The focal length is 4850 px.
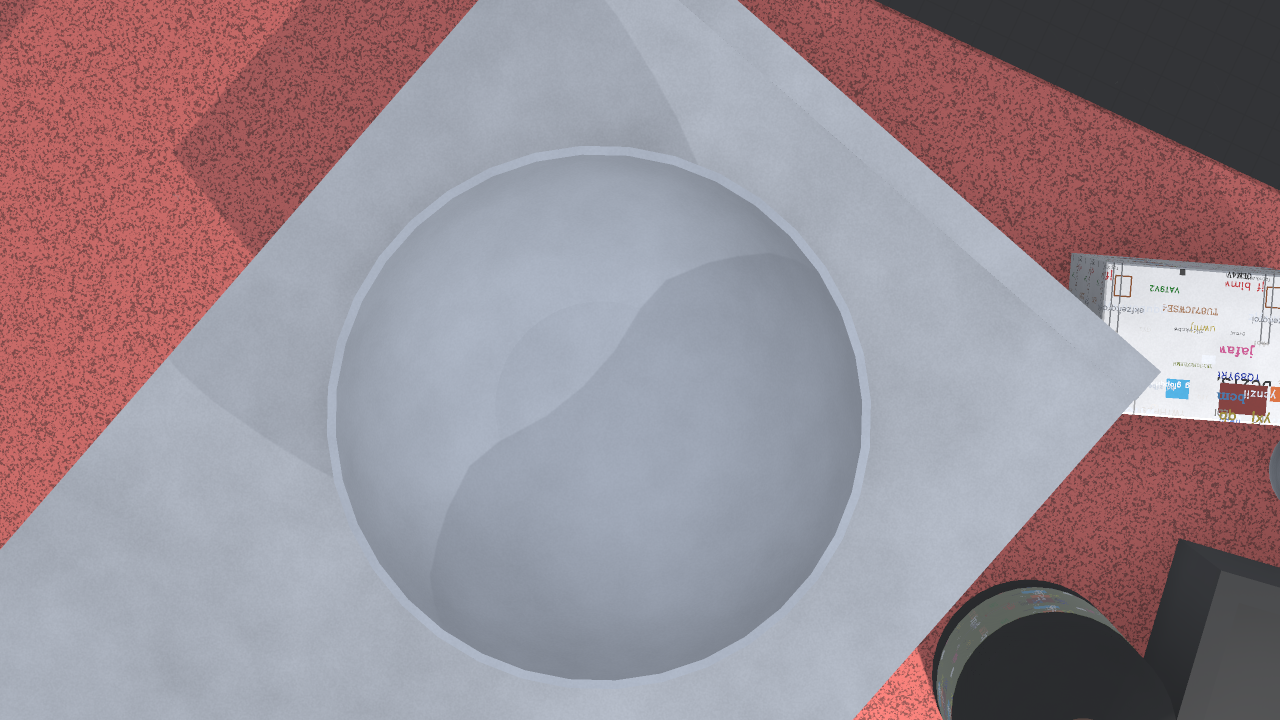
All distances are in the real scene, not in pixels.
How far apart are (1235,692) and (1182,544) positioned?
2.97 inches

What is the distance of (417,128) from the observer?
1.707 m

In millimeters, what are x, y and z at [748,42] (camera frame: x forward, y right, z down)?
(1705, 38, -112)

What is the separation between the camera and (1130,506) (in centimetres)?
221.6

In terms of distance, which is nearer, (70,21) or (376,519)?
(376,519)

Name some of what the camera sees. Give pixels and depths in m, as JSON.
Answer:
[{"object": "bowl", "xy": [598, 417], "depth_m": 1.707}]

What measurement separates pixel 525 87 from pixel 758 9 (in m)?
0.514

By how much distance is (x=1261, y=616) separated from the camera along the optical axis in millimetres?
2215

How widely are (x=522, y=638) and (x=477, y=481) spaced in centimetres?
6.6

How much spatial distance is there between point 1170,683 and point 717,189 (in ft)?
1.765

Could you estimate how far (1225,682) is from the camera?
7.272 feet

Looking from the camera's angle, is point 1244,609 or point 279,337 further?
point 1244,609

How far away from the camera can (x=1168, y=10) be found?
297.7 centimetres

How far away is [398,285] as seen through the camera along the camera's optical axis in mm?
1663

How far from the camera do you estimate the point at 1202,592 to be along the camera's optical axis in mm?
2085

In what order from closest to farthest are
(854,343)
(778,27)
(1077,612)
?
(854,343) < (1077,612) < (778,27)

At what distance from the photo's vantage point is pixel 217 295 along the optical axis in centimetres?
221.5

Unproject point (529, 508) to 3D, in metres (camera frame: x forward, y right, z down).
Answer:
(1.707, -0.039, 0.052)
